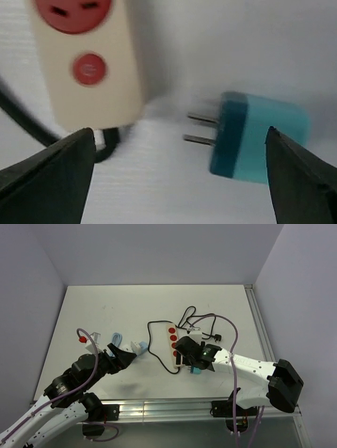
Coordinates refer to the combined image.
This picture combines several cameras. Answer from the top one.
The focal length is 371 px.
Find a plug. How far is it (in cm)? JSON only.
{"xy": [259, 138], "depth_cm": 18.5}
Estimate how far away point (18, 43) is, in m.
0.212
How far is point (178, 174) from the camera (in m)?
0.224
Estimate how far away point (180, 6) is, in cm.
19.9
